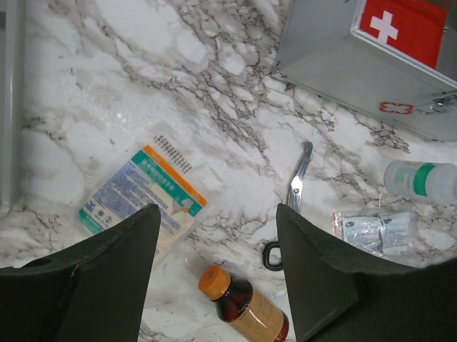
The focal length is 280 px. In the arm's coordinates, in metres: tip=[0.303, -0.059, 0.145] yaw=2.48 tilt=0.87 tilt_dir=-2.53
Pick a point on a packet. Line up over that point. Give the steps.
Packet: at (166, 174)
Where the gripper would land: (180, 187)
Offset right in the image: about -0.013 m
Offset up in the image: about 0.014 m
Image right, in the arm's axes = (cos(yaw), sin(yaw)) = (cos(2.48), sin(2.48)) = (-0.789, 0.614)
Image up, in the arm's axes = (-sin(yaw), cos(yaw)) = (-0.614, -0.789)
Move = offset right * image right + offset up * image up = -0.013 * (-0.789, 0.614) + 0.014 * (-0.614, -0.789) = (0.002, -0.019) m
Target = tip + move = (0.303, -0.059) + (0.002, -0.019) = (0.305, -0.078) m
Length of the move = sqrt(0.002^2 + (-0.019)^2) = 0.019 m
Lined up before moving (within 0.02 m)? 0.019 < 0.02, so yes
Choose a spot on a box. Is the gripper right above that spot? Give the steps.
Box: at (380, 57)
Where the gripper would land: (180, 187)
Offset right in the image: about 0.126 m
Offset up in the image: about 0.100 m
Image right, in the arm's axes = (cos(yaw), sin(yaw)) = (cos(2.48), sin(2.48)) = (-0.789, 0.614)
Image up, in the arm's axes = (-sin(yaw), cos(yaw)) = (-0.614, -0.789)
Move = offset right * image right + offset up * image up = 0.126 * (-0.789, 0.614) + 0.100 * (-0.614, -0.789) = (-0.161, -0.002) m
Target = tip + move = (0.303, -0.059) + (-0.161, -0.002) = (0.142, -0.061) m
Length of the move = sqrt((-0.161)^2 + (-0.002)^2) = 0.161 m
Lined up (within 0.02 m)? 0.161 >= 0.02, so no
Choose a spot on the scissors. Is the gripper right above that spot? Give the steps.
Scissors: at (295, 188)
Where the gripper would land: (180, 187)
Offset right in the image: about 0.128 m
Offset up in the image: about -0.005 m
Image right, in the arm's axes = (cos(yaw), sin(yaw)) = (cos(2.48), sin(2.48)) = (-0.789, 0.614)
Image up, in the arm's axes = (-sin(yaw), cos(yaw)) = (-0.614, -0.789)
Move = offset right * image right + offset up * image up = 0.128 * (-0.789, 0.614) + (-0.005) * (-0.614, -0.789) = (-0.098, 0.083) m
Target = tip + move = (0.303, -0.059) + (-0.098, 0.083) = (0.205, 0.024) m
Length of the move = sqrt((-0.098)^2 + 0.083^2) = 0.128 m
Lined up (within 0.02 m)? 0.128 >= 0.02, so no
